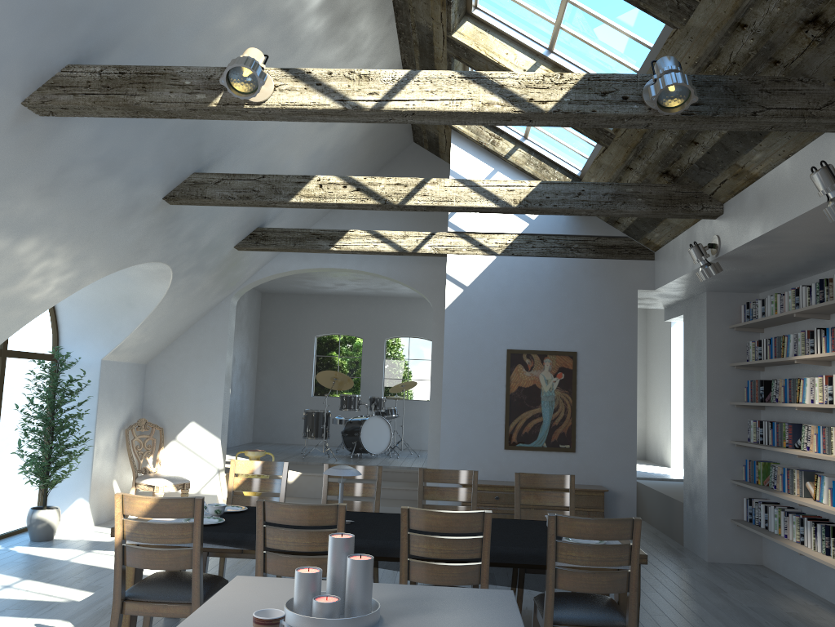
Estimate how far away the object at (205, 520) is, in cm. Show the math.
Endpoints: (182, 522), (225, 520)
Real span ≈ 26.0 cm
Apparent span = sqrt((225 - 182)^2 + (522 - 520)^2) = 43 px
Focal length ≈ 720 px
Distance from the camera = focal length * real span / apparent span = 720 * 26.0 / 43 = 435.3 cm
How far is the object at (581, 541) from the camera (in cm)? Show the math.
Endpoints: (561, 539), (608, 543)
Real span ≈ 28.1 cm
Apparent span = sqrt((608 - 561)^2 + (543 - 539)^2) = 47 px
Distance from the camera = focal length * real span / apparent span = 720 * 28.1 / 47 = 430.5 cm
